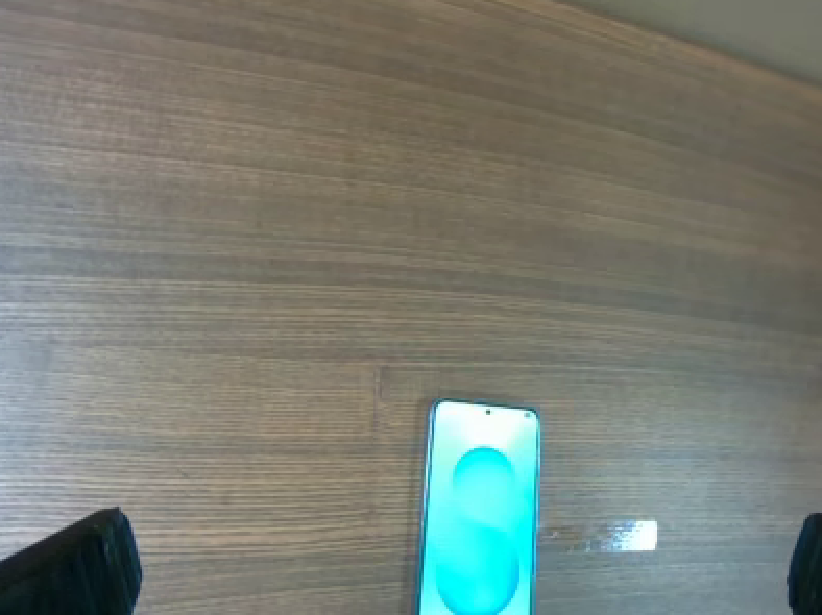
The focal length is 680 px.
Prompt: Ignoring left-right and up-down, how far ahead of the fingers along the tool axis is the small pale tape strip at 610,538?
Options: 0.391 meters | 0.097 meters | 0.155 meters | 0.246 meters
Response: 0.246 meters

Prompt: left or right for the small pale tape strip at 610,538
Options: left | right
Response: right

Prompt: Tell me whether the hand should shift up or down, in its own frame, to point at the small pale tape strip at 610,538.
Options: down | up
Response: down

